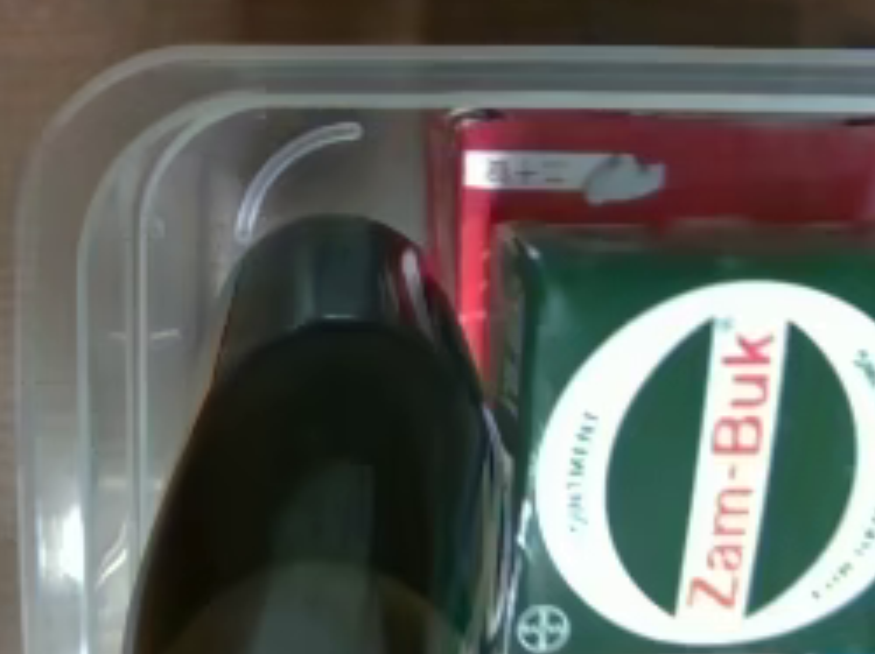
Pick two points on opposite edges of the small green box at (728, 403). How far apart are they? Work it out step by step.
Physical size ≈ 6.2 cm
Opposite edges: (728, 232), (728, 648)
Size in the image = 648 - 232 = 416 px
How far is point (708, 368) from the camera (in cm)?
15.4
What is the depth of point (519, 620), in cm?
16.6
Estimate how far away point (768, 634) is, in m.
0.17
